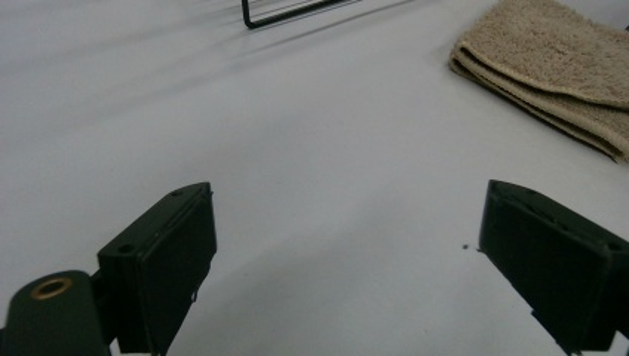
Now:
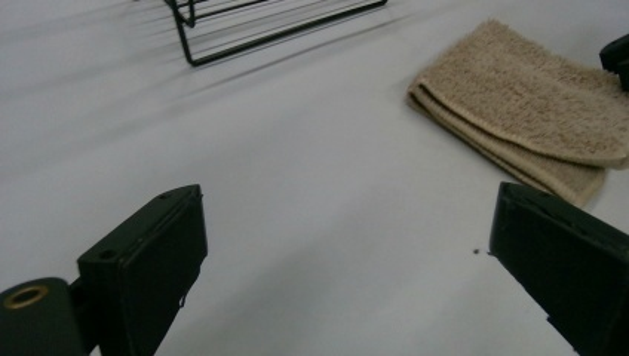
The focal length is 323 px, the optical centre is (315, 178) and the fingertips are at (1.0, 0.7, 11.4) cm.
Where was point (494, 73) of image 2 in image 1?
[533, 34]
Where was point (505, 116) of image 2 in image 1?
[550, 72]
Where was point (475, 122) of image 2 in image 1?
[521, 79]
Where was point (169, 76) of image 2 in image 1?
[229, 36]
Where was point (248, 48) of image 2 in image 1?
[303, 12]
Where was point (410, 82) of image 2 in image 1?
[452, 46]
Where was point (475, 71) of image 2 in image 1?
[514, 33]
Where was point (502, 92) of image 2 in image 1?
[543, 51]
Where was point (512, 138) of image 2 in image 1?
[562, 90]
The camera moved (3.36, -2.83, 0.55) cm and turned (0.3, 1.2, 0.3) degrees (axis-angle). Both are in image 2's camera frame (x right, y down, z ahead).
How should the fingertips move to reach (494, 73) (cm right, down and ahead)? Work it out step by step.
In image 1: (533, 34)
Lens distortion: small
Corrected for the turn = (533, 34) rotated by (-0.3, -1.2, -0.3) degrees = (522, 37)
Shift in y = 37 - 73 = -36 px
Pixels from centre = 37 - 178 = -141 px
Depth = (focal length × move down - pixels from centre × move ahead) / shift = (323 × (-2.83) - (-141) × 0.55) / (-36) = (-914.09 - (-77.55)) / (-36) = -836.54 / (-36) = 23.2 cm
Right of the camera ≈ 13.0 cm
Down from the camera ≈ -7.6 cm
Offset = (right, down, depth) - fingertips = (13.0, -7.6, 23.2) - (1.0, 0.7, 11.4) = (12.0, -8.3, 11.8) cm
Between the fingers? no
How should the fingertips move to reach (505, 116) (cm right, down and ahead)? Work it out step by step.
In image 1: (550, 72)
Lens distortion: small
Corrected for the turn = (550, 72) rotated by (-0.3, -1.2, -0.3) degrees = (539, 74)
Shift in y = 74 - 116 = -42 px
Pixels from centre = 74 - 178 = -104 px
Depth = (focal length × move down - pixels from centre × move ahead) / shift = (323 × (-2.83) - (-104) × 0.55) / (-42) = (-914.09 - (-57.2)) / (-42) = -856.89 / (-42) = 20.4 cm
Right of the camera = (x - centre x) × depth / focal length = (505 - 315) × 20.4 / 323 = 12.0 cm
Down from the camera = (y - centre y) × depth / focal length = (116 - 178) × 20.4 / 323 = -3.9 cm
Offset = (right, down, depth) - fingertips = (12.0, -3.9, 20.4) - (1.0, 0.7, 11.4) = (11.0, -4.6, 9.0) cm
Between the fingers? no
